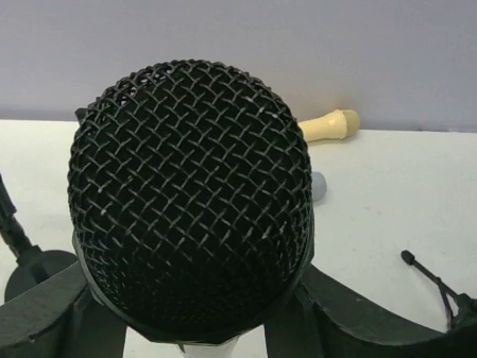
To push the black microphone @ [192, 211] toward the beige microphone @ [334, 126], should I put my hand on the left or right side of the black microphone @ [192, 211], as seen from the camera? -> Left
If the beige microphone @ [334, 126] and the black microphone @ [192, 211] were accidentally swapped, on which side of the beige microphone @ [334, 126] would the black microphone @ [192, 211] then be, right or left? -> Right
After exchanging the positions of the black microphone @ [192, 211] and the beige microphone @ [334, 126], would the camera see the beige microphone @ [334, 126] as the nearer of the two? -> Yes
